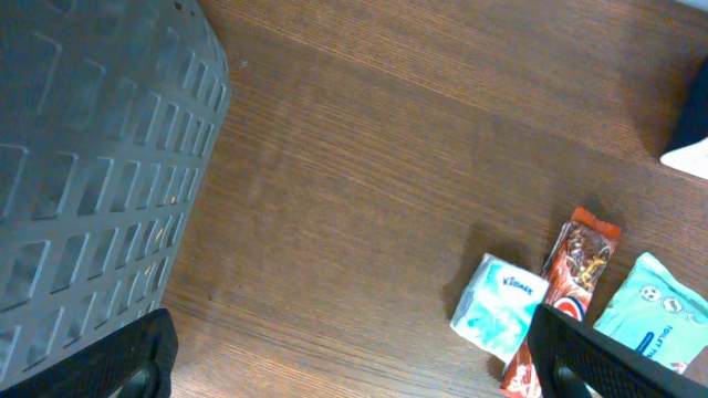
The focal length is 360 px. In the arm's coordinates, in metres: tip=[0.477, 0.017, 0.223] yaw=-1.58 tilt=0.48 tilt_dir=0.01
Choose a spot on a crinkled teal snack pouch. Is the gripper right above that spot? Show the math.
Crinkled teal snack pouch: at (655, 315)
Spot straight below the gripper: (357, 242)
Error right in the picture ≈ 0.237 m
Error up in the picture ≈ -0.053 m
Picture right, in the arm's axes = (cos(yaw), sin(yaw)) = (cos(-1.58), sin(-1.58)) = (-0.009, -1.000)
Picture up, in the arm's axes = (-sin(yaw), cos(yaw)) = (1.000, -0.009)
Move = error right × picture right + error up × picture up = 0.237 × (-0.009, -1.000) + (-0.053) × (1.000, -0.009) = (-0.055, -0.237) m
New position = tip + move = (0.477, 0.017) + (-0.055, -0.237) = (0.422, -0.220) m
Length of the move = √((-0.055)² + (-0.237)²) = 0.243 m
Lined up (within 0.02 m)? 0.243 ≥ 0.02, so no
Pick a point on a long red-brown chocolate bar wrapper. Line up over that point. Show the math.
Long red-brown chocolate bar wrapper: at (589, 238)
Spot straight below the gripper: (357, 242)
Error right in the picture ≈ 0.194 m
Error up in the picture ≈ 0.007 m
Picture right, in the arm's axes = (cos(yaw), sin(yaw)) = (cos(-1.58), sin(-1.58)) = (-0.009, -1.000)
Picture up, in the arm's axes = (-sin(yaw), cos(yaw)) = (1.000, -0.009)
Move = error right × picture right + error up × picture up = 0.194 × (-0.009, -1.000) + 0.007 × (1.000, -0.009) = (0.005, -0.194) m
New position = tip + move = (0.477, 0.017) + (0.005, -0.194) = (0.482, -0.177) m
Length of the move = √(0.005² + (-0.194)²) = 0.194 m
Lined up already (within 0.02 m)? 0.194 ≥ 0.02, so no
